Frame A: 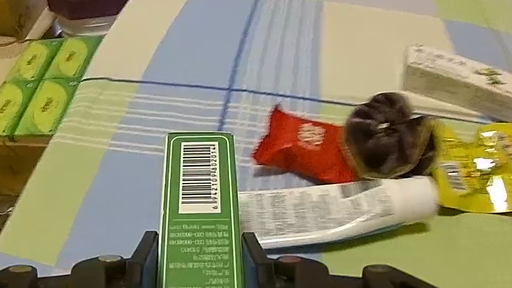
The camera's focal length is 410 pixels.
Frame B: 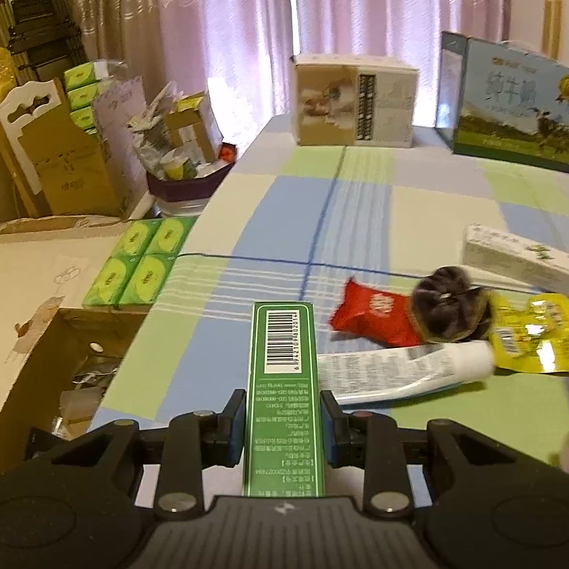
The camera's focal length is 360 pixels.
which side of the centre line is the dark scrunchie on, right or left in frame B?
Right
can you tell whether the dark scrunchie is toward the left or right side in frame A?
Right
